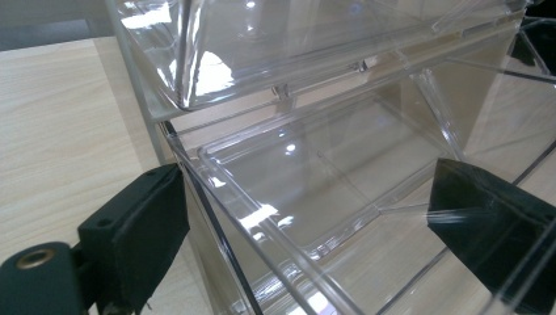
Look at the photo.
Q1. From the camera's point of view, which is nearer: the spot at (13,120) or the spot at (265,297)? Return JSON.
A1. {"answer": "spot at (265,297)"}

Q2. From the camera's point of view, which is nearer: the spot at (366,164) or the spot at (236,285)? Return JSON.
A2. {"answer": "spot at (236,285)"}

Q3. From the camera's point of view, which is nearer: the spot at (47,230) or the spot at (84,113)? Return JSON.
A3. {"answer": "spot at (47,230)"}

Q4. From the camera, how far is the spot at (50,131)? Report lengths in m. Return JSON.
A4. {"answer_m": 0.242}

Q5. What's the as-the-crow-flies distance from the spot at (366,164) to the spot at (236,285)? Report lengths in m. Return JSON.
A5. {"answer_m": 0.151}

